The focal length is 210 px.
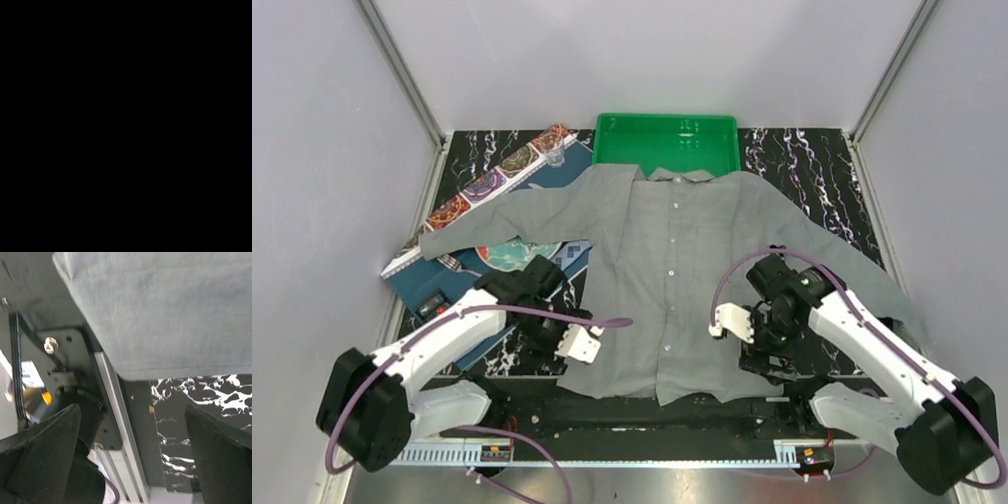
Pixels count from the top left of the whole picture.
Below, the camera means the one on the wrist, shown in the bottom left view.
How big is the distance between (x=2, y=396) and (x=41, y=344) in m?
0.129

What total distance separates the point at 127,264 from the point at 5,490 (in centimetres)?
15.7

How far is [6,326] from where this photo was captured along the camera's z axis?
0.213m

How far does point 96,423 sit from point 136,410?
6.0 cm

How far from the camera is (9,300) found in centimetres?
19.3

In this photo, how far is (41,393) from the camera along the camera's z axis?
0.279 m

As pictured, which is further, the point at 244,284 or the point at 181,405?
the point at 181,405

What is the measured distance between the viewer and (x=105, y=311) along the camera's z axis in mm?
183

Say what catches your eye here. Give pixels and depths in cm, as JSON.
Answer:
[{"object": "metal rail", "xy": [122, 425], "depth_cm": 28.7}]

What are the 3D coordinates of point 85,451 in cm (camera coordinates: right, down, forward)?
(-4.2, 7.7, 21.5)

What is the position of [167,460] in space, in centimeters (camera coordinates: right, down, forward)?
(6.7, 13.2, 32.4)

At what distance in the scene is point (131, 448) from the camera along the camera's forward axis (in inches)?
12.56

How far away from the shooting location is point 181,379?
21.8 cm

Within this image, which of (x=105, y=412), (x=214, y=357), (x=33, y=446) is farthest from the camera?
(x=105, y=412)

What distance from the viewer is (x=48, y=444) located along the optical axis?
0.095m

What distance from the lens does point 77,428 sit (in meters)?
0.142

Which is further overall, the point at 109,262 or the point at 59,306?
the point at 59,306

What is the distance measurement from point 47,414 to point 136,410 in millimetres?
109
